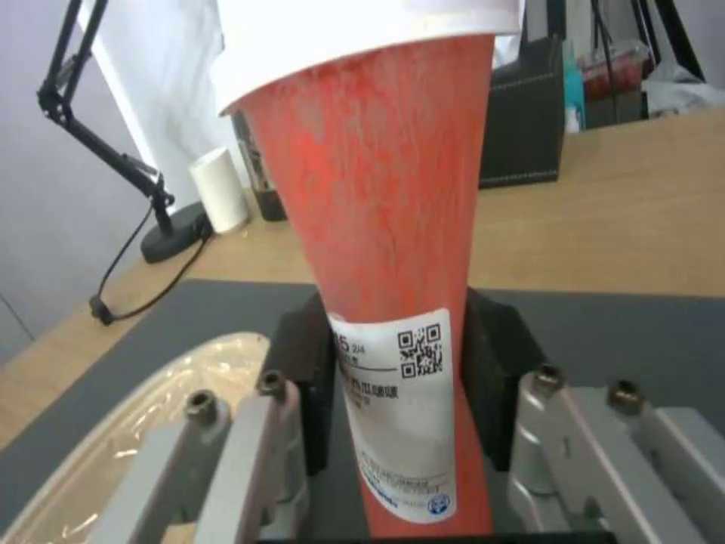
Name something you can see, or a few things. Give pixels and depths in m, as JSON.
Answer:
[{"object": "cup", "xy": [385, 227], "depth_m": 0.084}]

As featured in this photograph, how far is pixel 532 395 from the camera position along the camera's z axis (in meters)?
0.09

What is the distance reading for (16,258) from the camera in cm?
87.6

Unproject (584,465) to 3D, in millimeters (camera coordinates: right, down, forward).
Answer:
(43, 28, 70)

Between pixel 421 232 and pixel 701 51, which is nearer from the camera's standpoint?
pixel 421 232

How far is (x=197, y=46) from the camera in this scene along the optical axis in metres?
0.73

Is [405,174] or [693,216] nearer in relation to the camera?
[405,174]

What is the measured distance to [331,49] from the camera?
0.07m

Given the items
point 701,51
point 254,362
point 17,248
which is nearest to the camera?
point 254,362

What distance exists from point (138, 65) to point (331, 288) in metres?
0.98

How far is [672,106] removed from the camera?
4.634ft

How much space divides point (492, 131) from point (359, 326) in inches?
14.38

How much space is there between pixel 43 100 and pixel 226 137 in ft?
1.02

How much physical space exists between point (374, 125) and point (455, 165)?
0.02 m

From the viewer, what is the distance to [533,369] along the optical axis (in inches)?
3.64

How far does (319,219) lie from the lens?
3.47 inches

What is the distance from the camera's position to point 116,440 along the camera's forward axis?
0.765 ft

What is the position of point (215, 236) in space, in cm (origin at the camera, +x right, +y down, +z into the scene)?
(-26.3, -5.0, 64.7)
